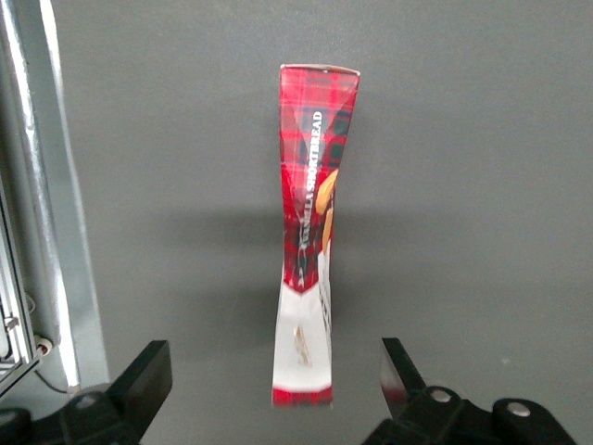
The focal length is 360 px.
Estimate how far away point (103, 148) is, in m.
0.287
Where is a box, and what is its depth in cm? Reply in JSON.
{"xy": [310, 185], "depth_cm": 18.8}
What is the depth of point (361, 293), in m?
0.328
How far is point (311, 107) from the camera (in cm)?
18.0
